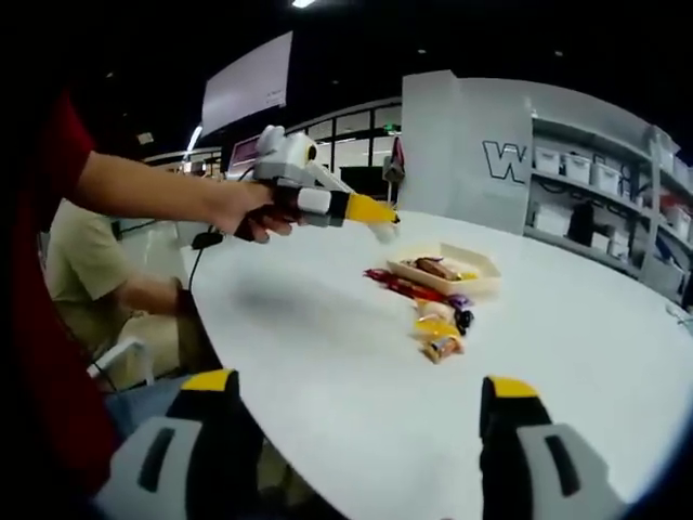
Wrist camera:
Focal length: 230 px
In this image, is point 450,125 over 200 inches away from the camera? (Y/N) N.
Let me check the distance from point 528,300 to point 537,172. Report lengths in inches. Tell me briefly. Best guess: 74.6 inches.
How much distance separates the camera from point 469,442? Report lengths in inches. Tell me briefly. Maybe 4.4 inches.
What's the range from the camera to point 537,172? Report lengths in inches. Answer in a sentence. That's 54.2 inches.
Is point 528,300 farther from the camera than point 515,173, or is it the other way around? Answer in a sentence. The more distant is point 515,173.
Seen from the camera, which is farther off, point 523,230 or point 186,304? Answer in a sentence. Point 523,230 is further away.
